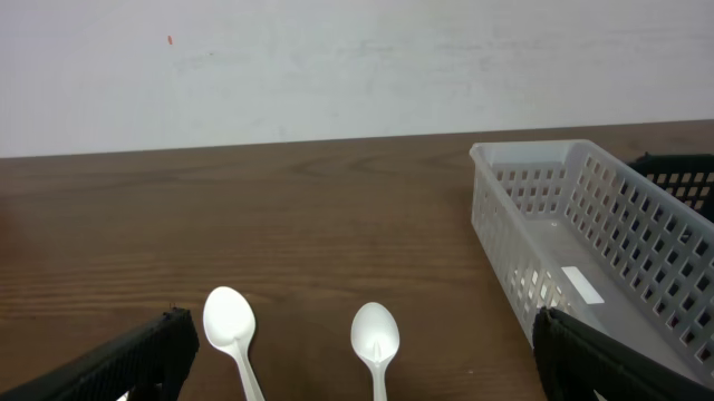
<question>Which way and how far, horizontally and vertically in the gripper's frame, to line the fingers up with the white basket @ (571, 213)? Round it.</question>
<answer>Right by 23 cm, down by 11 cm.</answer>
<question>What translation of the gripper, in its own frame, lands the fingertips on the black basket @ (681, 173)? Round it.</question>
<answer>Right by 31 cm, down by 6 cm, forward by 25 cm.</answer>
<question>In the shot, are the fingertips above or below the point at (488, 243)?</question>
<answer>Below.</answer>
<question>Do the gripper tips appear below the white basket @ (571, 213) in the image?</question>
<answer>Yes.</answer>
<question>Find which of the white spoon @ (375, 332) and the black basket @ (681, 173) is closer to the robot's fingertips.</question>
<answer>The white spoon.</answer>
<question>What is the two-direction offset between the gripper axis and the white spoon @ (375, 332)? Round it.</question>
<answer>Right by 1 cm, down by 14 cm.</answer>
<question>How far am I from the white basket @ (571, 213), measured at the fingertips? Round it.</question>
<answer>Approx. 37 cm.</answer>
